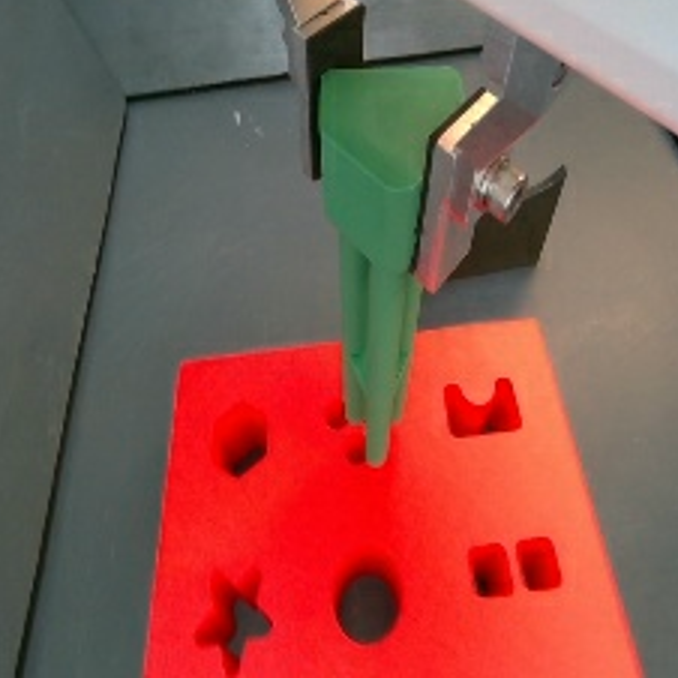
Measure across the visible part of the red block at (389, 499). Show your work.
True span ~ 23.0 cm
Opposite edges: (166, 499), (589, 499)
Span in pixels = 589 - 166 = 423 px
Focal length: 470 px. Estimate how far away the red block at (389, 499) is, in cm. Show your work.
Distance from the camera = focal length * true span / span in pixels = 470 * 23.0 / 423 = 25.6 cm
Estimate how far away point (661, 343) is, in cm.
35.1
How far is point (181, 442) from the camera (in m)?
0.27
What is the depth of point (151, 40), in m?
0.49
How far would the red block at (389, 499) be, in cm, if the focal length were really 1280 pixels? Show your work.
Distance from the camera = focal length * true span / span in pixels = 1280 * 23.0 / 423 = 69.6 cm
